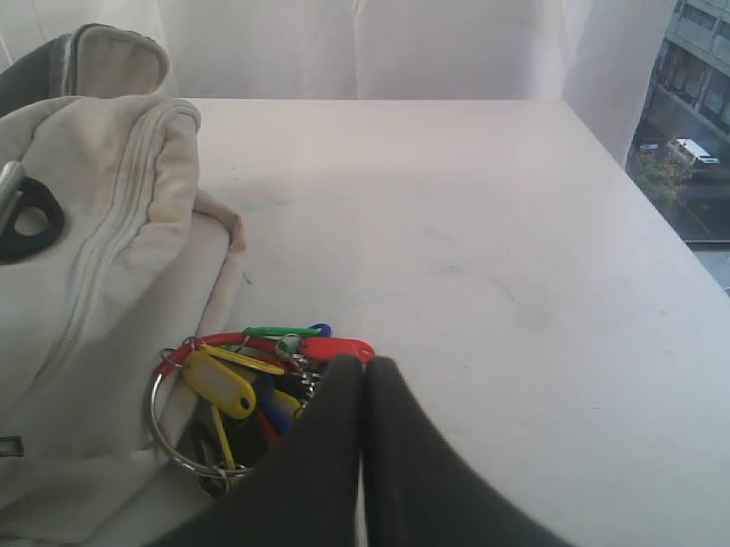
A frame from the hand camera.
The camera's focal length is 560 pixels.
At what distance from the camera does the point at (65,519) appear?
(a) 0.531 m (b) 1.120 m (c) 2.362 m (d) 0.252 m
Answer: d
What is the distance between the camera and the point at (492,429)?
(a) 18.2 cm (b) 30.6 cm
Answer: b
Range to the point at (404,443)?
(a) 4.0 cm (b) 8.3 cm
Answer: b
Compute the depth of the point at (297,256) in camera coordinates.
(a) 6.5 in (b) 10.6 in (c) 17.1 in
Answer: c
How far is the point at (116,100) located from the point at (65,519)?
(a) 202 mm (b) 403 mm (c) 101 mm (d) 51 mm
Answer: a
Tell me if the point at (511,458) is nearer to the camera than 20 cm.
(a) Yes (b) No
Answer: b
